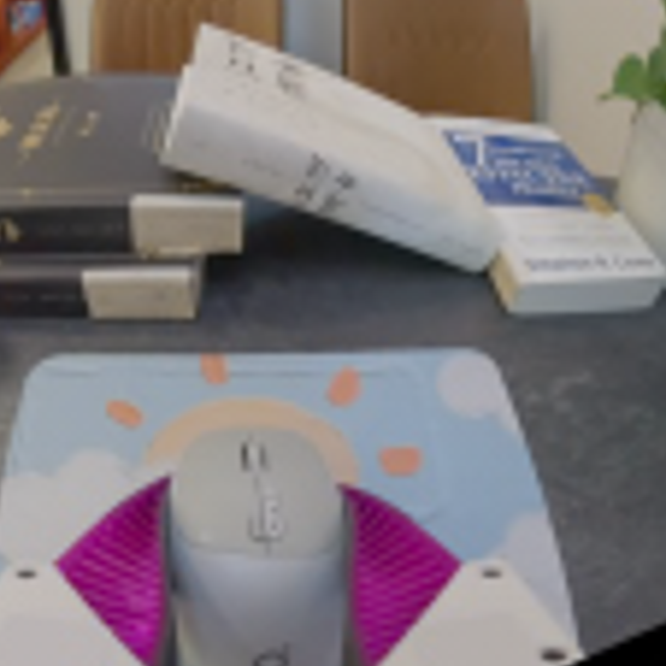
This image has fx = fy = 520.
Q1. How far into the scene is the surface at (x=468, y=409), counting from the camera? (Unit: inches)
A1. It's about 10 in away.

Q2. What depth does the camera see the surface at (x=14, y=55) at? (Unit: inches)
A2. The depth is 93 in.

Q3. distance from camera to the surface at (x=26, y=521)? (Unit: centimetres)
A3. Its depth is about 19 cm.

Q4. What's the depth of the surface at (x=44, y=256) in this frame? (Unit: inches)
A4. Somewhere near 10 in.

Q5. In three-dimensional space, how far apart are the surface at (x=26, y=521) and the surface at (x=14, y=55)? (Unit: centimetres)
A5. About 331 cm.

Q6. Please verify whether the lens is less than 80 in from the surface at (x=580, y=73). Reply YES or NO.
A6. YES.

